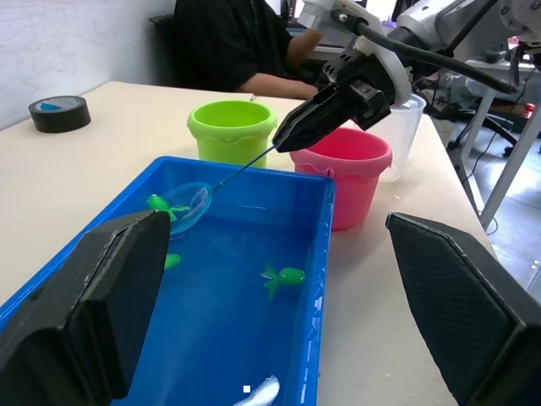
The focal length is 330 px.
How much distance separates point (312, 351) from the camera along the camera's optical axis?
7.20 inches

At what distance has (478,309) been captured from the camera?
6.3cm

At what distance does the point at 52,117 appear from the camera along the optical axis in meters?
0.574

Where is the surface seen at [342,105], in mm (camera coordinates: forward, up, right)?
(267, 79, 60)

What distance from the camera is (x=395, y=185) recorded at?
46.4 centimetres

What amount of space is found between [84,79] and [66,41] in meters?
0.089

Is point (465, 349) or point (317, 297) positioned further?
point (317, 297)

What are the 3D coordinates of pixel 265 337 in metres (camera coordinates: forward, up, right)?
(0.249, -0.100, -0.002)

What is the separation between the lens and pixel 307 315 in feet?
0.654

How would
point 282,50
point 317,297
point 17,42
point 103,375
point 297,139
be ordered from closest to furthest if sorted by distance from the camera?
point 103,375
point 317,297
point 297,139
point 17,42
point 282,50

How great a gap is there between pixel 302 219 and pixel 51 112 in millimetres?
505

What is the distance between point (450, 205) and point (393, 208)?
0.081m

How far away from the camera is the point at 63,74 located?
74.8 centimetres

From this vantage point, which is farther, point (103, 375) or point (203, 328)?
point (203, 328)

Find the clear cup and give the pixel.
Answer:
[403,136]

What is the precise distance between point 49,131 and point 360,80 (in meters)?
0.571

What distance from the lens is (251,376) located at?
8.87 inches

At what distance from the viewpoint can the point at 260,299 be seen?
0.275 m
